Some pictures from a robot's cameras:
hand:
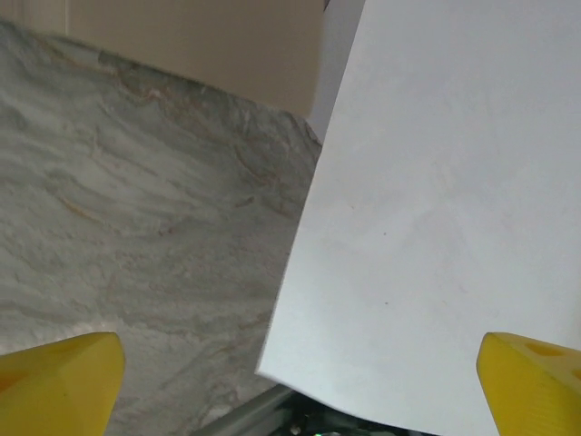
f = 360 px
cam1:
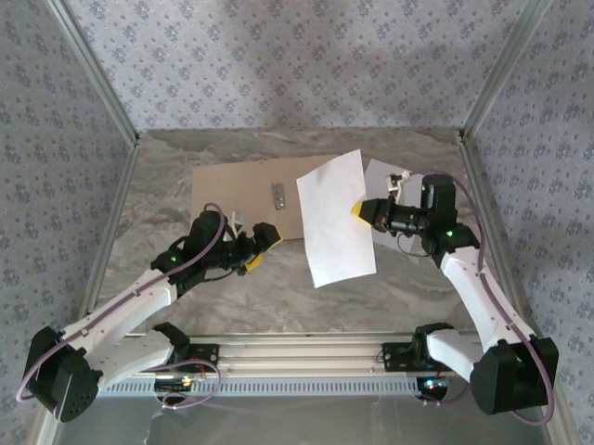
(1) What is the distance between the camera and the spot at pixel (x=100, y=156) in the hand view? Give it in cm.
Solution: 20.1
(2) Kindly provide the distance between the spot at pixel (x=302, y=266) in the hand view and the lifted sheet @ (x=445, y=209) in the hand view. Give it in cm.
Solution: 8.4
